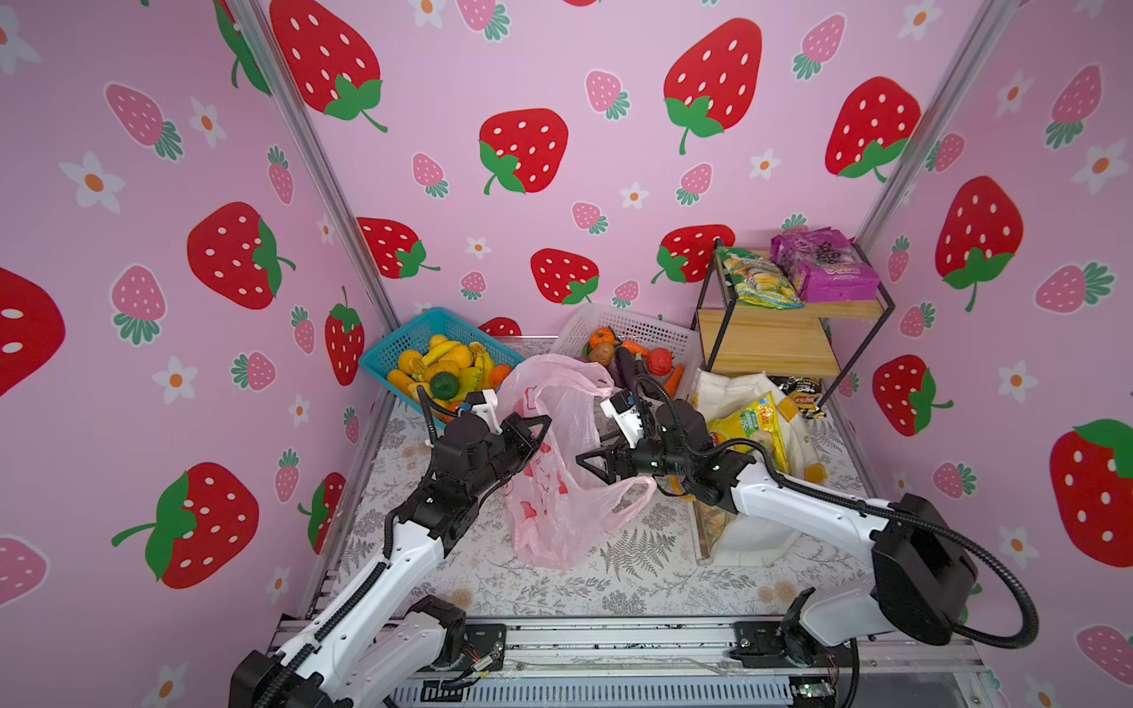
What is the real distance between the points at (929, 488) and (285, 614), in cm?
123.7
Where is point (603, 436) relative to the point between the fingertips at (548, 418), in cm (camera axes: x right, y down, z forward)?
9.9, 3.3, 0.8
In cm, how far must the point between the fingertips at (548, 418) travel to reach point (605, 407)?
11.4
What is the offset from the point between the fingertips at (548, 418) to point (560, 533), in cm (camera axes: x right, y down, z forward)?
2.0, 20.9, 1.7
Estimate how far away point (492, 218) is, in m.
0.994
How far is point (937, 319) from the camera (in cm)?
83.4
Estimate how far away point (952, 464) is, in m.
0.792
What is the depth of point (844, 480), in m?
0.968
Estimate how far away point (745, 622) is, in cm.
77.4
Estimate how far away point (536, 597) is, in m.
0.809
